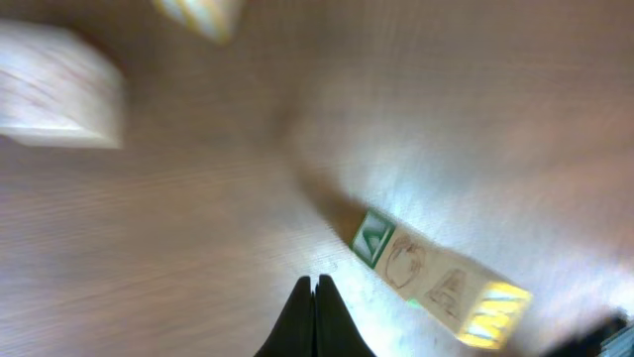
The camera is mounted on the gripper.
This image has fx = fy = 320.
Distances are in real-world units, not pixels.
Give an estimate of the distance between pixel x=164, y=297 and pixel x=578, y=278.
42.0 cm

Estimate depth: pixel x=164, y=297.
15.9 cm

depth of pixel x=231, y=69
14.5 cm

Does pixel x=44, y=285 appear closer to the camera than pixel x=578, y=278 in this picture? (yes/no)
yes

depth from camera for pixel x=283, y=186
17.1 cm

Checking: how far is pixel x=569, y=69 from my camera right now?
25.3 cm

